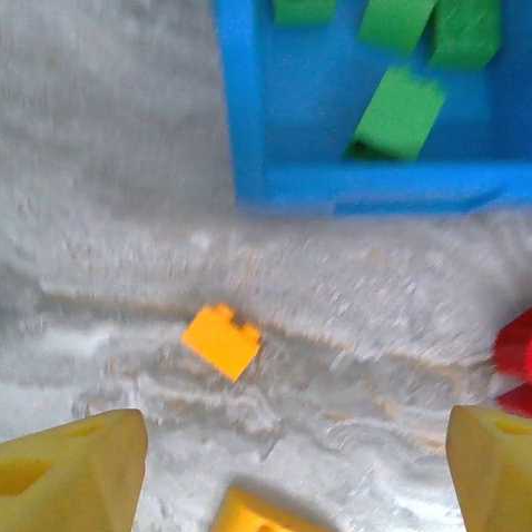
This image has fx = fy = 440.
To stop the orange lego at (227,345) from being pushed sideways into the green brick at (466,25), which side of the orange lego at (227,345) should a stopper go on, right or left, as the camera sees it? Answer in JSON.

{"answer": "right"}

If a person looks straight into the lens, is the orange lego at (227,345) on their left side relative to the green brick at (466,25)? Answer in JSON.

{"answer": "no"}

